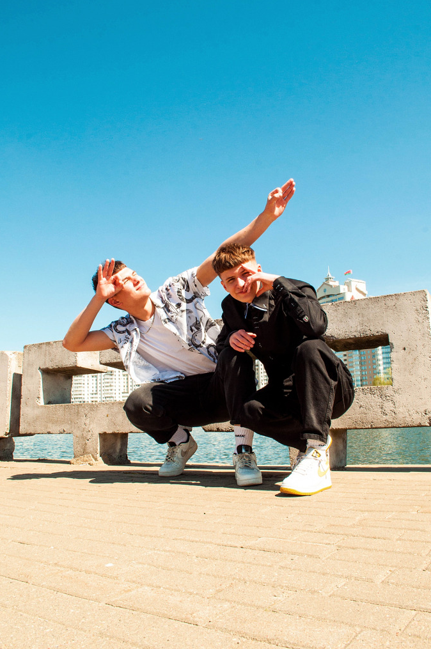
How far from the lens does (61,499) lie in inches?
108

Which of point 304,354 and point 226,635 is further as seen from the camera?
point 304,354

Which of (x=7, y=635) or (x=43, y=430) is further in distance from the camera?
(x=43, y=430)

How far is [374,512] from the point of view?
6.72ft

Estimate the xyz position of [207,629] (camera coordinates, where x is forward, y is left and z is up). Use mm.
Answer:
(1098, 17, -658)

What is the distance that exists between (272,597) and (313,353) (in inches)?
59.4

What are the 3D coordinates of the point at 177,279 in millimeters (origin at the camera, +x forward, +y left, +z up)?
(3599, 269, 321)

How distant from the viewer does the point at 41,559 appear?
1665 millimetres

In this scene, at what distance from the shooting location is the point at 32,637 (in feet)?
3.59

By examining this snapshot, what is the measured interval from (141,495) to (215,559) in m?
1.24

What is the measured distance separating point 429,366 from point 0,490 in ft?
9.37

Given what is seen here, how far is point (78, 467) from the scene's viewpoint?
14.6ft

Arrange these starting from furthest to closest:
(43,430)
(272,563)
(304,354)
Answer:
(43,430), (304,354), (272,563)

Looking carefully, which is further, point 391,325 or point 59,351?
point 59,351

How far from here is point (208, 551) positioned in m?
1.66

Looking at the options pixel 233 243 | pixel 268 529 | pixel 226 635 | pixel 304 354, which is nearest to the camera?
pixel 226 635

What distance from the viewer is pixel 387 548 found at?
1.58m

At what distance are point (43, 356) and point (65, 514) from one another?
3066 millimetres

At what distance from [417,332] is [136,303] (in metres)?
1.95

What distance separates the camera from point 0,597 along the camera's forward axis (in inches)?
52.3

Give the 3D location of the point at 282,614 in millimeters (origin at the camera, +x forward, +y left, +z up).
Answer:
(1156, -152, -659)

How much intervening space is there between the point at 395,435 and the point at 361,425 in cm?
460

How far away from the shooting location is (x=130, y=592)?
1.33 meters
